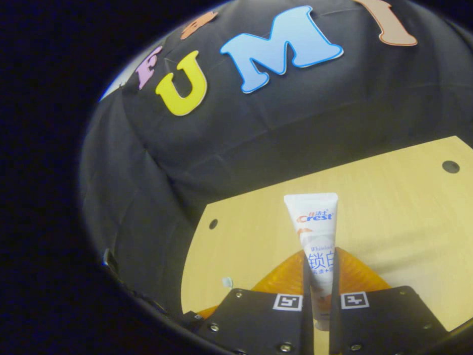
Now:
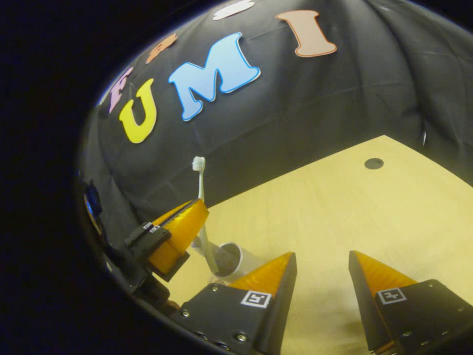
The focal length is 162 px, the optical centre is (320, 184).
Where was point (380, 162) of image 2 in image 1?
[456, 166]
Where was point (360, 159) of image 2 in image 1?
[437, 159]
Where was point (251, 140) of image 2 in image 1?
[327, 121]
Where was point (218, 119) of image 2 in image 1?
[288, 95]
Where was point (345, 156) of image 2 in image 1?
[423, 153]
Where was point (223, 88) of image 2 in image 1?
[296, 62]
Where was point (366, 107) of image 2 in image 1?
[441, 104]
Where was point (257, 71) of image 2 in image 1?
[339, 49]
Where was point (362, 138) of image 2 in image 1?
[434, 134]
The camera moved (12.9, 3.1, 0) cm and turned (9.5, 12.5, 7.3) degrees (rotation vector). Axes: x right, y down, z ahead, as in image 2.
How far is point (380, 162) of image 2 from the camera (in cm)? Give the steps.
Match in image 1: (456, 166)
Lens distortion: too large to triangulate
Depth ≈ 41.0 cm
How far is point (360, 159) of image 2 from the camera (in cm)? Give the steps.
Match in image 1: (437, 159)
Lens distortion: too large to triangulate
Depth ≈ 45.4 cm
